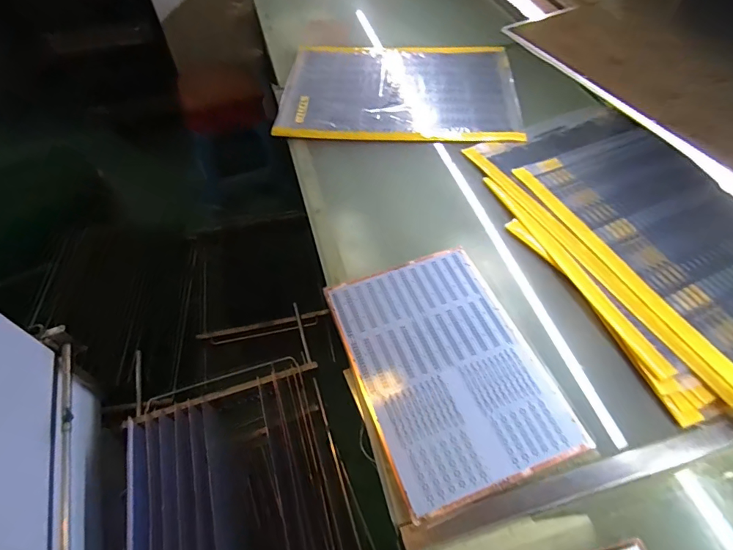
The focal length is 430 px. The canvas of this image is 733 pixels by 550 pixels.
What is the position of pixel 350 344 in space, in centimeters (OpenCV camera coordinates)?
(-2.6, 11.3, 70.5)

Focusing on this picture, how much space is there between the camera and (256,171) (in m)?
1.922

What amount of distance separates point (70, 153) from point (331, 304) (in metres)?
1.886

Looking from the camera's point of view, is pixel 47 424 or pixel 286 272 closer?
pixel 47 424

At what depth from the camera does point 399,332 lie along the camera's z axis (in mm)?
710

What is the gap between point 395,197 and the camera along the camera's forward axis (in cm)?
105.2

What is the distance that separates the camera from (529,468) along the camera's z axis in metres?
0.588

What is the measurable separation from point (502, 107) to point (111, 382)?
3.946ft

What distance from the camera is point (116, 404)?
1.099m

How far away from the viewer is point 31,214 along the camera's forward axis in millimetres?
1906

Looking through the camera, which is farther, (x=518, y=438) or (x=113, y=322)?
(x=113, y=322)

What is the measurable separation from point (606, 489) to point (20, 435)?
892 mm

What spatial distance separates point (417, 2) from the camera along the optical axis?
6.094ft

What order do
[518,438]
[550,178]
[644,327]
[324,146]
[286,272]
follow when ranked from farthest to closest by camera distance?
[286,272]
[324,146]
[550,178]
[644,327]
[518,438]

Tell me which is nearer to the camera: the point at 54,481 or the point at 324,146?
the point at 54,481

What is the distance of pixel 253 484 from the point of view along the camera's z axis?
40.00 inches

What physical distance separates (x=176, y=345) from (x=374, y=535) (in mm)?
785

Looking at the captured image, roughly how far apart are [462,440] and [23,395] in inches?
28.88

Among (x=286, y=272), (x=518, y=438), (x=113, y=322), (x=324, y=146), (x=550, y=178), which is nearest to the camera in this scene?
(x=518, y=438)

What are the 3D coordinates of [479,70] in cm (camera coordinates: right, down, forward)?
(29.7, -54.0, 114.6)

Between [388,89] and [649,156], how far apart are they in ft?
2.058

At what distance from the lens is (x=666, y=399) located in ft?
2.072

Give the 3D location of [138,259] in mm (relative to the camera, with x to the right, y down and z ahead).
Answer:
(-661, -46, 1259)
